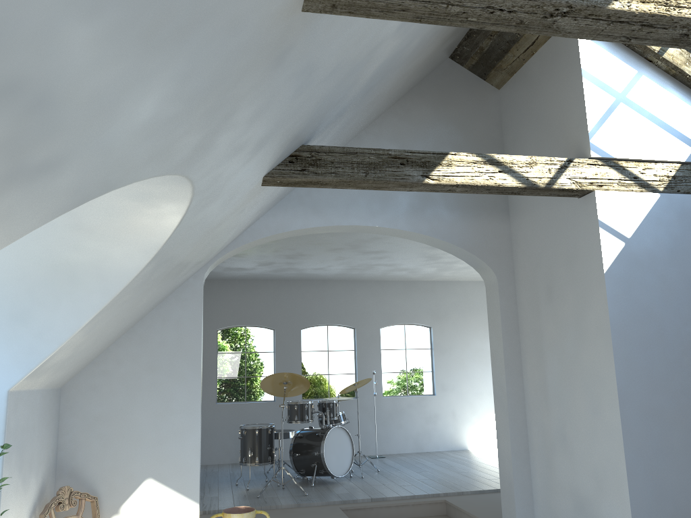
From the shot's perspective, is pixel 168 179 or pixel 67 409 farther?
pixel 67 409

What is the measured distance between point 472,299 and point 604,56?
6733 mm

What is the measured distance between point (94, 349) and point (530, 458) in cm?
363

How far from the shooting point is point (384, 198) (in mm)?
5298

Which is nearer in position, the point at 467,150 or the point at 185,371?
the point at 185,371

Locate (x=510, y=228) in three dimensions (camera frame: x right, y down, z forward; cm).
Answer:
(152, -28, 550)

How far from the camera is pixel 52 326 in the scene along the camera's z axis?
11.1 feet

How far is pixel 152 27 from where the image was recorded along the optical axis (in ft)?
4.80

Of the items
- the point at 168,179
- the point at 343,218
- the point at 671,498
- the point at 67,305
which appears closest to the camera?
the point at 168,179

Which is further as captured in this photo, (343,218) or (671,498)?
(343,218)

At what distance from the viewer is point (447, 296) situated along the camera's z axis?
10748mm

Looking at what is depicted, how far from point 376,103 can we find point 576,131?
154cm

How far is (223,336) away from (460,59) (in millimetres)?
6153

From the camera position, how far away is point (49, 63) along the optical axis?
1277 mm

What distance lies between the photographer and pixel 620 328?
4101 millimetres

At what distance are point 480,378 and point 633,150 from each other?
6.85 m

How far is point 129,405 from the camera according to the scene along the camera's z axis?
4545 mm

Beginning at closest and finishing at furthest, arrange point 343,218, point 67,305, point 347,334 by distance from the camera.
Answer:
point 67,305
point 343,218
point 347,334

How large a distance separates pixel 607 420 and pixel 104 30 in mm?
3973

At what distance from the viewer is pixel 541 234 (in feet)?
16.3

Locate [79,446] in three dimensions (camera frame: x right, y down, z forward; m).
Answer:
(-1.96, 1.38, 4.42)

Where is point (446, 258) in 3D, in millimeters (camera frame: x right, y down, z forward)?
(1461, -5, 8667)

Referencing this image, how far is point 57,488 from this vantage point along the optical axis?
434 cm
